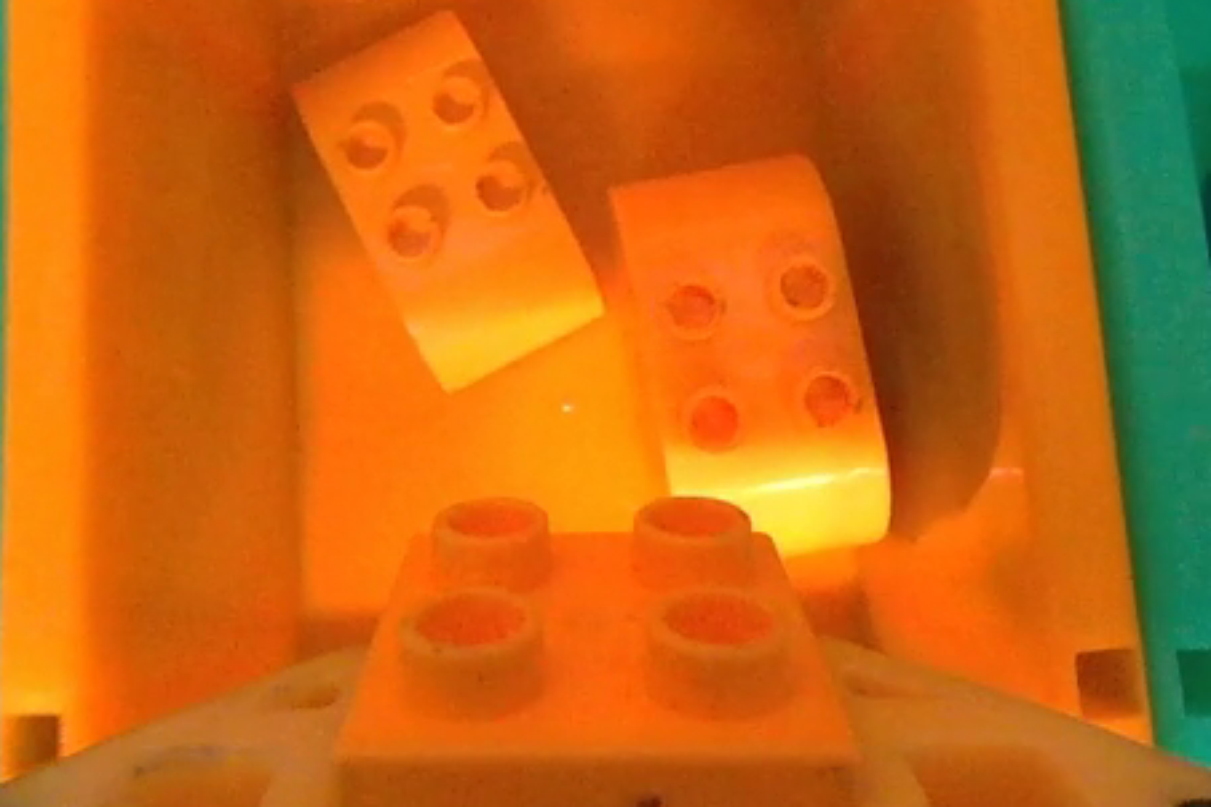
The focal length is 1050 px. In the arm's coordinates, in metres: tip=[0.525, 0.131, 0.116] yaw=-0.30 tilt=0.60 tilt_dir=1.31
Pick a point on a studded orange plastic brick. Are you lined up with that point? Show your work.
Studded orange plastic brick: pixel (584, 688)
Where the gripper would land if lowered straight down: (590, 693)
Gap right in the image ≈ 0.000 m
Gap up in the image ≈ 0.005 m
Image right, in the arm's axes = (cos(yaw), sin(yaw)) = (cos(-0.30), sin(-0.30)) = (0.955, -0.296)
Image up, in the arm's axes = (-sin(yaw), cos(yaw)) = (0.296, 0.955)
Move = gap right × image right + gap up × image up = 0.000 × (0.955, -0.296) + 0.005 × (0.296, 0.955) = (0.001, 0.005) m
New position = tip + move = (0.525, 0.131) + (0.001, 0.005) = (0.526, 0.136) m
Length of the move = √(0.001² + 0.005²) = 0.005 m
Lined up (within 0.02 m)? 0.005 < 0.02, so yes
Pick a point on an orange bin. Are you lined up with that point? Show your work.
Orange bin: pixel (143, 191)
Where the gripper would land if lowered straight down: (590, 693)
Gap right in the image ≈ -0.055 m
Gap up in the image ≈ 0.055 m
Image right, in the arm's axes = (cos(yaw), sin(yaw)) = (cos(-0.30), sin(-0.30)) = (0.955, -0.296)
Image up, in the arm's axes = (-sin(yaw), cos(yaw)) = (0.296, 0.955)
Move = gap right × image right + gap up × image up = -0.055 × (0.955, -0.296) + 0.055 × (0.296, 0.955) = (-0.036, 0.069) m
New position = tip + move = (0.525, 0.131) + (-0.036, 0.069) = (0.489, 0.200) m
Length of the move = √((-0.036)² + 0.069²) = 0.078 m
Lined up (within 0.02 m)? 0.078 ≥ 0.02, so no
